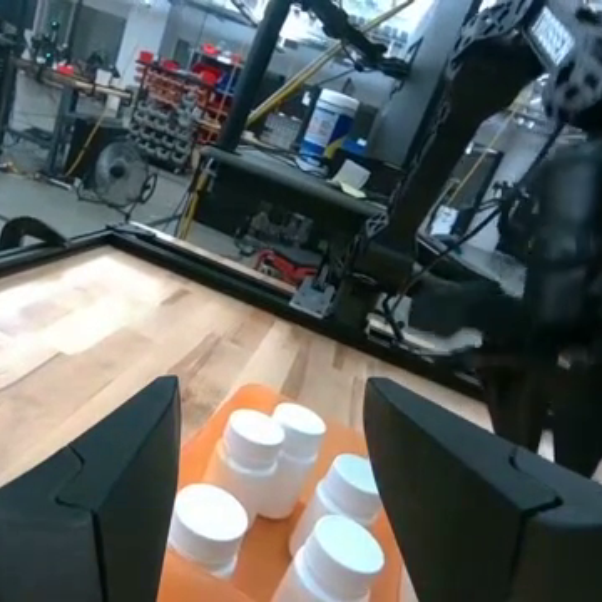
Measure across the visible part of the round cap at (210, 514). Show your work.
Actual size ≈ 3.6 cm
Opposite edges: (199, 562), (218, 487)
Size in pixels = sqrt((218 - 199)^2 + (562 - 487)^2) = 77 px
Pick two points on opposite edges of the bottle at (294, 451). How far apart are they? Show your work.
Actual size ≈ 7.3 cm
Opposite edges: (287, 515), (300, 407)
Size in pixels = sqrt((300 - 287)^2 + (515 - 407)^2) = 109 px
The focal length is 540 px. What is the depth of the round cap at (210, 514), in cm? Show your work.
Depth = focal length * actual size / size in pixels = 540 * 3.6 / 77 = 25.2 cm
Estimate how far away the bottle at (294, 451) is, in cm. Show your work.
Depth = focal length * actual size / size in pixels = 540 * 7.3 / 109 = 36.2 cm
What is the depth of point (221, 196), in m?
1.17
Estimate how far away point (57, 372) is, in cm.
45.3
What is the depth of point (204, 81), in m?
3.95
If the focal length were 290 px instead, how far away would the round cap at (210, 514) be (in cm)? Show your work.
Depth = focal length * actual size / size in pixels = 290 * 3.6 / 77 = 13.6 cm
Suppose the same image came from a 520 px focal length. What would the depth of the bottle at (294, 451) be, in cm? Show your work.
Depth = focal length * actual size / size in pixels = 520 * 7.3 / 109 = 34.8 cm
